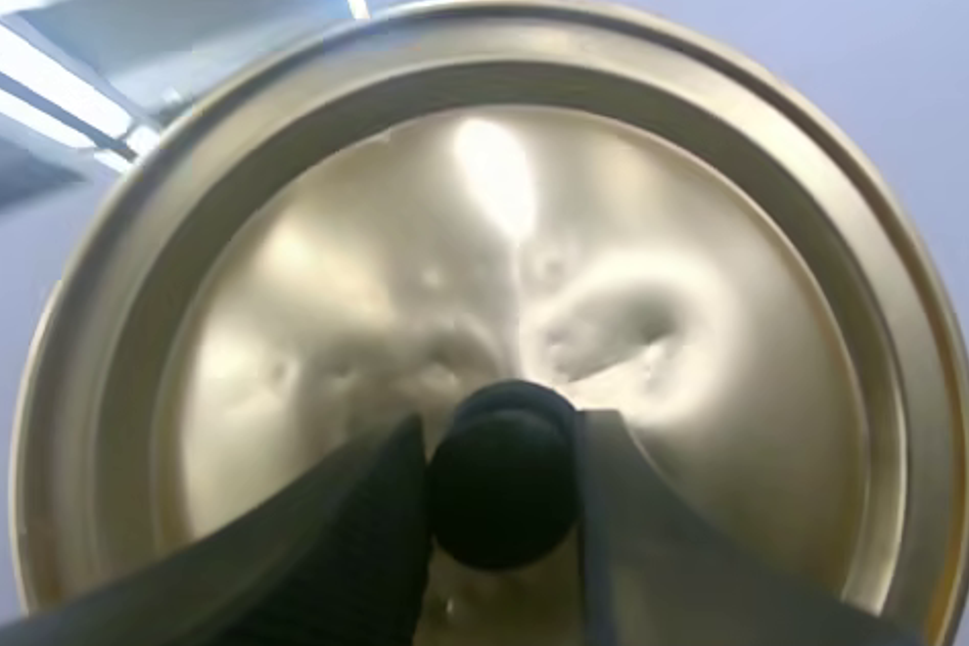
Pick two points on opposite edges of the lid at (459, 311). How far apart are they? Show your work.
Physical size ≈ 16.0 cm
Edge pixels: (59, 290), (957, 339)
Size in pixels = √((957 - 59)² + (339 - 290)²) = 899 px
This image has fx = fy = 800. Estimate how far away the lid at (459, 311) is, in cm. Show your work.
Depth = focal length · physical size / size in pixels = 800 · 16.0 / 899 = 14.2 cm
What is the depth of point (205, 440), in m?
0.145
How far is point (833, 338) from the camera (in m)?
0.149
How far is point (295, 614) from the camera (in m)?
0.077
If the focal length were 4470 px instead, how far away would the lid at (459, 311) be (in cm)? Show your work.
Depth = focal length · physical size / size in pixels = 4470 · 16.0 / 899 = 79.6 cm
